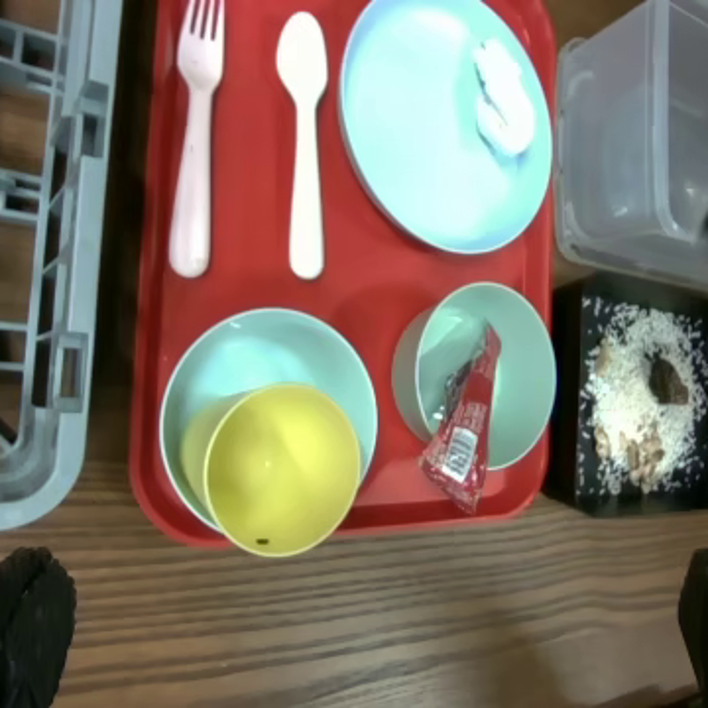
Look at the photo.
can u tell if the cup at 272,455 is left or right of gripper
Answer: Confirmed: left.
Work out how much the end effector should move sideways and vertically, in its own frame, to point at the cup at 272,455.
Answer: It's 4.9 cm to the left and 10.1 cm down.
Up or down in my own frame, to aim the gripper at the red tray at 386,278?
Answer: Move the gripper down.
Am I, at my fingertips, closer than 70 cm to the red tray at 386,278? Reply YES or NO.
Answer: YES
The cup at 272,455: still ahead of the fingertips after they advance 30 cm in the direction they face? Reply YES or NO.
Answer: NO
